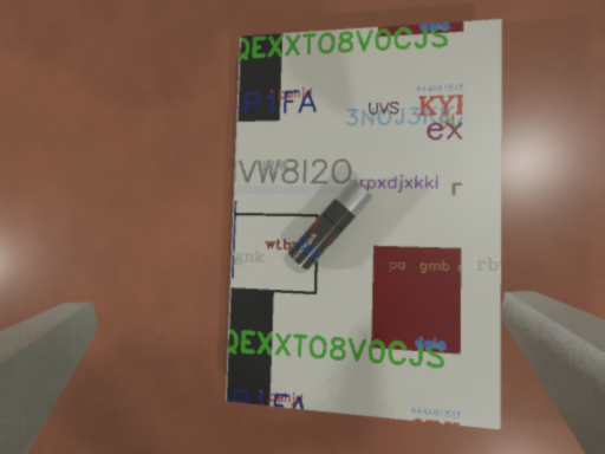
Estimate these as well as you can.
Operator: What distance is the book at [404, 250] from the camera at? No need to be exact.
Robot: 8 inches
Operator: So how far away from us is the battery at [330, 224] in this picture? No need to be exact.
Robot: 8 inches
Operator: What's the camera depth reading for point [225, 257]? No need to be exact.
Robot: 9 inches
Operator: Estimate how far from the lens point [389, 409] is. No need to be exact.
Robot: 8 inches
